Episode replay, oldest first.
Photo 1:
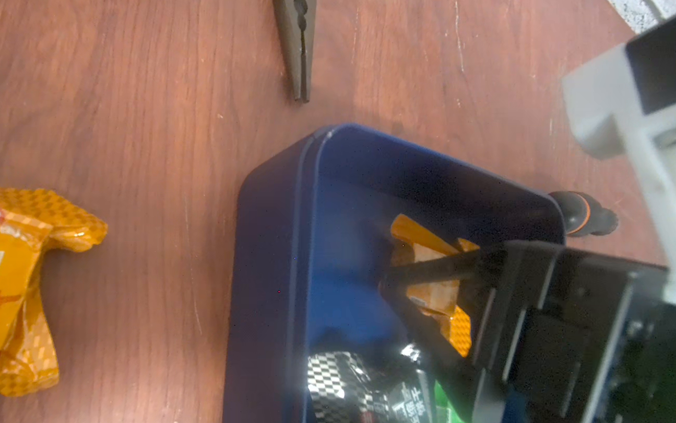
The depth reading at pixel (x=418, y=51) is 28 cm.
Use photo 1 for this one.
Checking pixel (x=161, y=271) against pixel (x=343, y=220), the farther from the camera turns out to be pixel (x=343, y=220).
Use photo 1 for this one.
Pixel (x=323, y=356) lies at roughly 17 cm from the camera.
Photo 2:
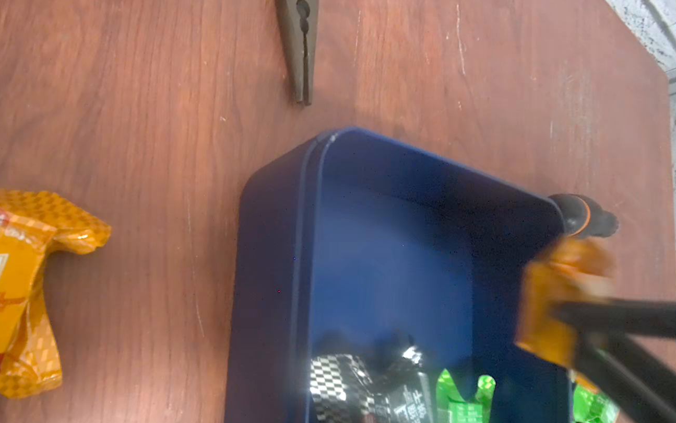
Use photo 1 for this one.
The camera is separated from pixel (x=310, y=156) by 13 cm.
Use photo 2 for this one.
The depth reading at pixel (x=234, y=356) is 15 cm.
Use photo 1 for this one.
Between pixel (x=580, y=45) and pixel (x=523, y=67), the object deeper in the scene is pixel (x=580, y=45).
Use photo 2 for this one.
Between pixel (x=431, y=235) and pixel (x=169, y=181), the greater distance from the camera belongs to pixel (x=431, y=235).
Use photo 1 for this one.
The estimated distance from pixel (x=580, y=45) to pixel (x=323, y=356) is 46 cm.
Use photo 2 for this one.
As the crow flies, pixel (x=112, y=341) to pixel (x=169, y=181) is 7 cm.
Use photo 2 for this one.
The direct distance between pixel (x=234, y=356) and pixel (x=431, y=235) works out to 16 cm.
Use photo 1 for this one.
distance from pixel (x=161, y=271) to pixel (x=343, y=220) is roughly 11 cm
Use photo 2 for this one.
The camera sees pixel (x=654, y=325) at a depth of 16 cm.
